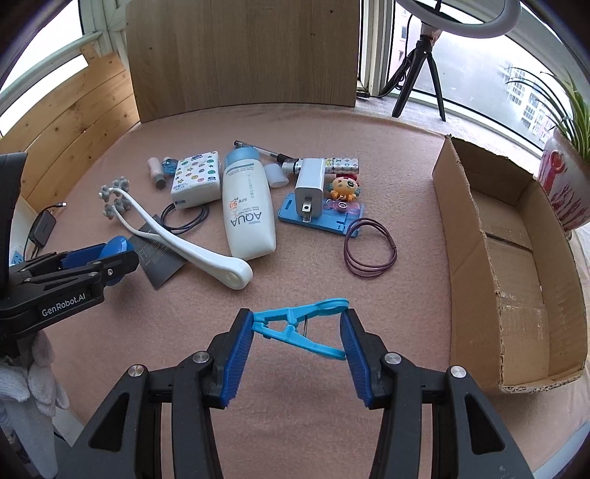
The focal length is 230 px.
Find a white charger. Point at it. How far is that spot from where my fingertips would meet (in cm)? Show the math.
Where the fingertips would meet: at (298, 318), depth ≈ 12.9 cm
White charger: at (310, 182), depth ≈ 18.1 cm
Ahead = object depth − fingertip depth = 18.1 − 12.9 = 5.2 cm
Right of the fingertips ≈ 1.1 cm
Down from the fingertips ≈ -9.7 cm
Total distance = √(ahead² + right² + down²) = √(5.2² + 1.1² + (-9.7)²) = 11.1 cm
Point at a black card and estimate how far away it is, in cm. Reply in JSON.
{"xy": [158, 260], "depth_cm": 19.6}
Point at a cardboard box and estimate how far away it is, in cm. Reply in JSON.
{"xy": [484, 215], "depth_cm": 20.1}
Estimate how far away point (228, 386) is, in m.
0.07
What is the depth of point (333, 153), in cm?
26.7
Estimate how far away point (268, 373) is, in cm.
14.2
